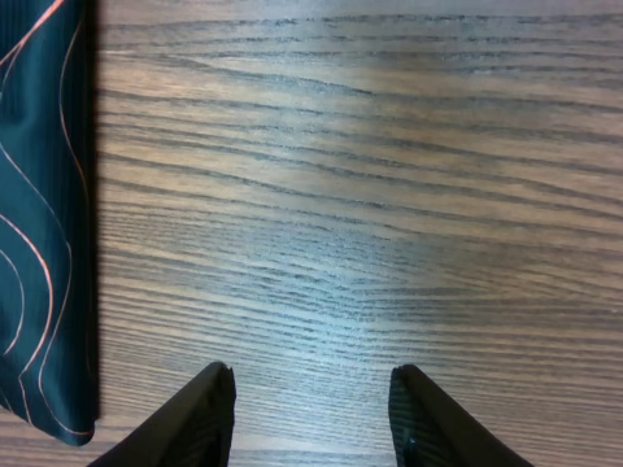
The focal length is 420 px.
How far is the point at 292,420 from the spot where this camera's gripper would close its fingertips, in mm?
108

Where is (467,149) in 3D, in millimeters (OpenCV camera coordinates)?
(49, -26, 132)

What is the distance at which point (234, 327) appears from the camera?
17.3 cm

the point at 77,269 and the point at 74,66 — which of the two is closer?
the point at 74,66

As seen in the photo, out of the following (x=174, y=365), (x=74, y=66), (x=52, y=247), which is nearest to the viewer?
(x=74, y=66)

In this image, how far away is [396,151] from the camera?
13.5 centimetres

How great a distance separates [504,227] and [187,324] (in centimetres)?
12.8

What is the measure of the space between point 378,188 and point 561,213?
0.195ft

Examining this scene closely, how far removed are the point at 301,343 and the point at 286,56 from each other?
0.354 ft

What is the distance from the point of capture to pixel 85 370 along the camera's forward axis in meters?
0.19

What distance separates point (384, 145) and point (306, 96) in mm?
29

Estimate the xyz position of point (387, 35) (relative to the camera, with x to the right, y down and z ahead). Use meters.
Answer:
(0.022, -0.058, 0.122)

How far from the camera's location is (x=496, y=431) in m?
0.18

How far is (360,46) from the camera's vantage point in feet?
0.41

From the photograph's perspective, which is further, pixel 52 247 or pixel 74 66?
pixel 52 247

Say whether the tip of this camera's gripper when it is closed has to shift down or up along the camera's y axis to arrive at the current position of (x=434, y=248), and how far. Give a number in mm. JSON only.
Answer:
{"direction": "up", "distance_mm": 29}

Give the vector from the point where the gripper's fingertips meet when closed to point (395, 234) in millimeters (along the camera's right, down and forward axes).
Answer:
(30, -34, 52)

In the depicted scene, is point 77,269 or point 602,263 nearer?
point 602,263

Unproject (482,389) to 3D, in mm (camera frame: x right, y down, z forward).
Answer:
(69, 63, 169)

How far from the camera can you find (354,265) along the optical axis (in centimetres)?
15.4

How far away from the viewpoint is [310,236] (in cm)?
15.2

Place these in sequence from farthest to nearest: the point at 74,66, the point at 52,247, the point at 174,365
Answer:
the point at 174,365, the point at 52,247, the point at 74,66

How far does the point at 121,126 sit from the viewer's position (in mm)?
144

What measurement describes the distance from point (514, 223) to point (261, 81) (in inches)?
3.72

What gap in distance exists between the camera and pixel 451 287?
0.15m

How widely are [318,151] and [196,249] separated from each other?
61mm

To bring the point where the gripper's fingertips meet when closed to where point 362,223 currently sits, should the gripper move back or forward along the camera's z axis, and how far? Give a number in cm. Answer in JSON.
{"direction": "forward", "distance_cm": 5.2}
